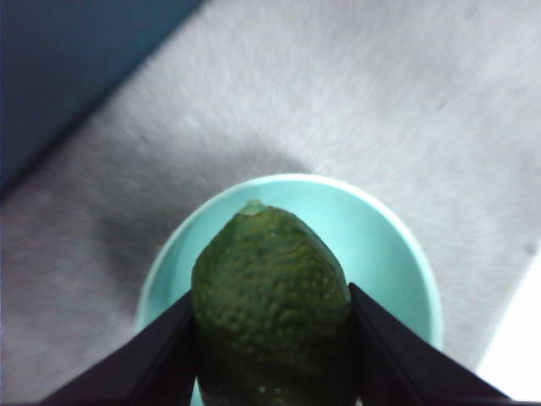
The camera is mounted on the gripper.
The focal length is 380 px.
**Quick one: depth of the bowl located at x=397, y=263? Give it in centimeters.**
17.3 centimeters

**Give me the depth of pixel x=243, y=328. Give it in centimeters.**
8.6 centimeters

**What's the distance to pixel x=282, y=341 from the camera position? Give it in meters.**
0.085 meters

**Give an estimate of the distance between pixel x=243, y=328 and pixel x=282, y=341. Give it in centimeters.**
0.9 centimeters

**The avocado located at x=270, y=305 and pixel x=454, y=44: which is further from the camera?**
pixel x=454, y=44

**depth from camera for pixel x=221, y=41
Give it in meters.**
0.221 meters

